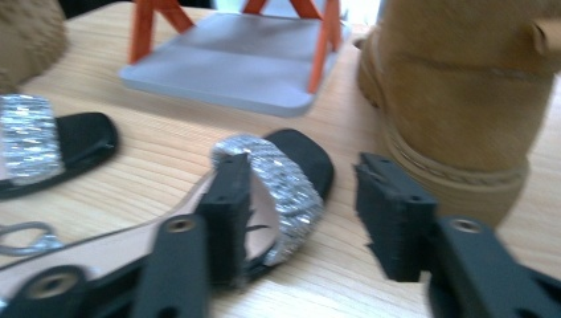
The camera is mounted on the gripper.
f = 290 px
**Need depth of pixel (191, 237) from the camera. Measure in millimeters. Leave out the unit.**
63

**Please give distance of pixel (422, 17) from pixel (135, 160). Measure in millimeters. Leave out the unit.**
234

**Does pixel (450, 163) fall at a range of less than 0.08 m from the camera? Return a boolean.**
false

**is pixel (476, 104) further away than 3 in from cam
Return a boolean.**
true

